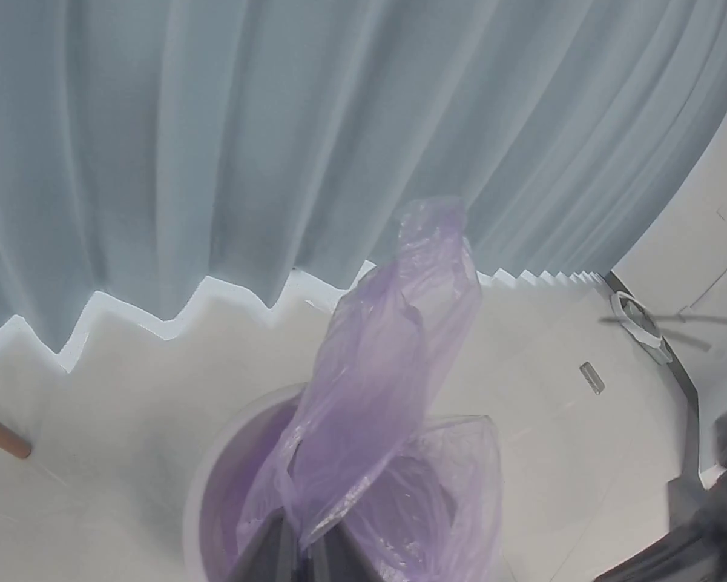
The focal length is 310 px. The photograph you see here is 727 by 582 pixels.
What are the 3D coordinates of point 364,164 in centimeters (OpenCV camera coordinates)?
(0.6, -19.8, 48.9)

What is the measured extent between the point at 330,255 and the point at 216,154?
0.279 metres

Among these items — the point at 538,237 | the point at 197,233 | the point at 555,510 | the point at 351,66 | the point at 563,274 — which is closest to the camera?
the point at 351,66

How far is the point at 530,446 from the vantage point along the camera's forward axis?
24.72 inches

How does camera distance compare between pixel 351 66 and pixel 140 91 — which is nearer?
pixel 140 91

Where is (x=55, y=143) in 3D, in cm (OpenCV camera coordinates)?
(-34.5, -19.7, 24.7)

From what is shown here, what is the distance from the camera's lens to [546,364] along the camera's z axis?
0.881 m

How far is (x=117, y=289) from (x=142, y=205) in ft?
0.654

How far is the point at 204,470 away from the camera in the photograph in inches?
6.55

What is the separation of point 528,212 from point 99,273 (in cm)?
102.9

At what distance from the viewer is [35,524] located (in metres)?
0.178

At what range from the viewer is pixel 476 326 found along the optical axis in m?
0.868

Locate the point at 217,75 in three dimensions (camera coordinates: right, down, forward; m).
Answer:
(-0.150, -0.251, 0.299)

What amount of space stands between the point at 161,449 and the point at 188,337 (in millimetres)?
200

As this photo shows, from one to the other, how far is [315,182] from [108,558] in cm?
55.4

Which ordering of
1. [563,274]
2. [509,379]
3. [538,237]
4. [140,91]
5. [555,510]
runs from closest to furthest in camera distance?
[140,91], [555,510], [509,379], [538,237], [563,274]

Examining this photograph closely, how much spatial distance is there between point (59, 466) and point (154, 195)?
0.387m

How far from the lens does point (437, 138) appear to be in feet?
1.905

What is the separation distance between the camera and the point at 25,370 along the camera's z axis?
11.62 inches

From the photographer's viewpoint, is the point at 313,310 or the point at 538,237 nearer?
the point at 313,310

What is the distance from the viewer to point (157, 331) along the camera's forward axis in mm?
457

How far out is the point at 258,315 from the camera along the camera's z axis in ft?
1.890

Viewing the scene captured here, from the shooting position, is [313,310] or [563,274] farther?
[563,274]
